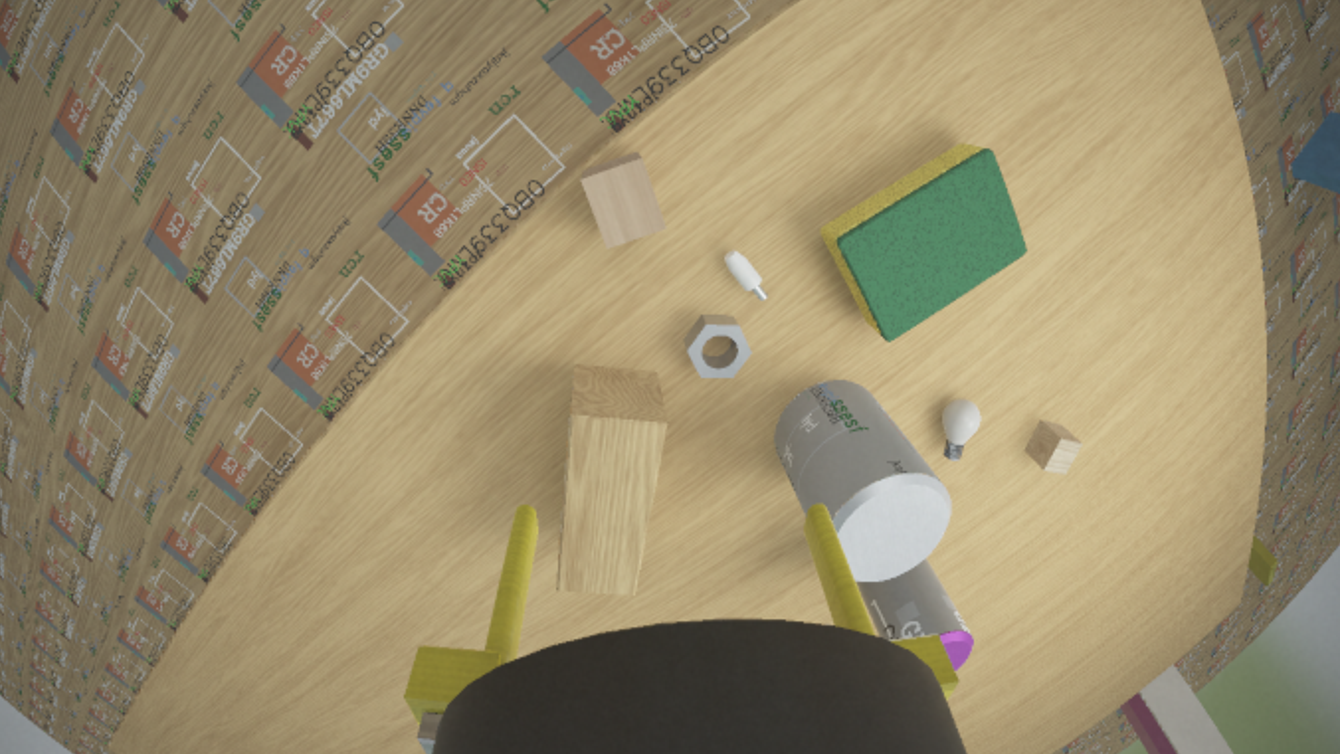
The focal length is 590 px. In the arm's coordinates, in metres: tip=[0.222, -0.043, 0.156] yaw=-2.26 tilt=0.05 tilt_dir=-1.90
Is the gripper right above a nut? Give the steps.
Nut: at (723, 361)
Where the gripper would land: (630, 268)
Error right in the picture ≈ 0.053 m
Error up in the picture ≈ -0.052 m
Picture right, in the arm's axes = (cos(yaw), sin(yaw)) = (cos(-2.26), sin(-2.26)) = (-0.636, -0.772)
Picture up, in the arm's axes = (-sin(yaw), cos(yaw)) = (0.772, -0.636)
Move = error right * picture right + error up * picture up = 0.053 * (-0.636, -0.772) + (-0.052) * (0.772, -0.636) = (-0.074, -0.008) m
New position = tip + move = (0.222, -0.043) + (-0.074, -0.008) = (0.148, -0.051) m
Length of the move = sqrt((-0.074)^2 + (-0.008)^2) = 0.074 m
Lined up (within 0.02 m)? 0.074 >= 0.02, so no
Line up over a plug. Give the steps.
Plug: at (745, 274)
Where the gripper would land: (630, 268)
Error right in the picture ≈ 0.061 m
Error up in the picture ≈ 0.001 m
Picture right, in the arm's axes = (cos(yaw), sin(yaw)) = (cos(-2.26), sin(-2.26)) = (-0.636, -0.772)
Picture up, in the arm's axes = (-sin(yaw), cos(yaw)) = (0.772, -0.636)
Move = error right * picture right + error up * picture up = 0.061 * (-0.636, -0.772) + 0.001 * (0.772, -0.636) = (-0.038, -0.048) m
New position = tip + move = (0.222, -0.043) + (-0.038, -0.048) = (0.184, -0.091) m
Length of the move = sqrt((-0.038)^2 + (-0.048)^2) = 0.061 m
Lined up before the move (within 0.02 m)? 0.061 >= 0.02, so no
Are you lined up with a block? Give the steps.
Block: at (622, 200)
Where the gripper would land: (630, 268)
Error right in the picture ≈ -0.006 m
Error up in the picture ≈ 0.045 m
Picture right, in the arm's axes = (cos(yaw), sin(yaw)) = (cos(-2.26), sin(-2.26)) = (-0.636, -0.772)
Picture up, in the arm's axes = (-sin(yaw), cos(yaw)) = (0.772, -0.636)
Move = error right * picture right + error up * picture up = -0.006 * (-0.636, -0.772) + 0.045 * (0.772, -0.636) = (0.039, -0.024) m
New position = tip + move = (0.222, -0.043) + (0.039, -0.024) = (0.261, -0.067) m
Length of the move = sqrt(0.039^2 + (-0.024)^2) = 0.046 m
Lined up (within 0.02 m)? 0.046 >= 0.02, so no
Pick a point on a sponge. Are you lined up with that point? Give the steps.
Sponge: at (927, 240)
Where the gripper would land: (630, 268)
Error right in the picture ≈ 0.158 m
Error up in the picture ≈ 0.030 m
Picture right, in the arm's axes = (cos(yaw), sin(yaw)) = (cos(-2.26), sin(-2.26)) = (-0.636, -0.772)
Picture up, in the arm's axes = (-sin(yaw), cos(yaw)) = (0.772, -0.636)
Move = error right * picture right + error up * picture up = 0.158 * (-0.636, -0.772) + 0.030 * (0.772, -0.636) = (-0.077, -0.141) m
New position = tip + move = (0.222, -0.043) + (-0.077, -0.141) = (0.145, -0.184) m
Length of the move = sqrt((-0.077)^2 + (-0.141)^2) = 0.161 m
Lined up (within 0.02 m)? 0.161 >= 0.02, so no
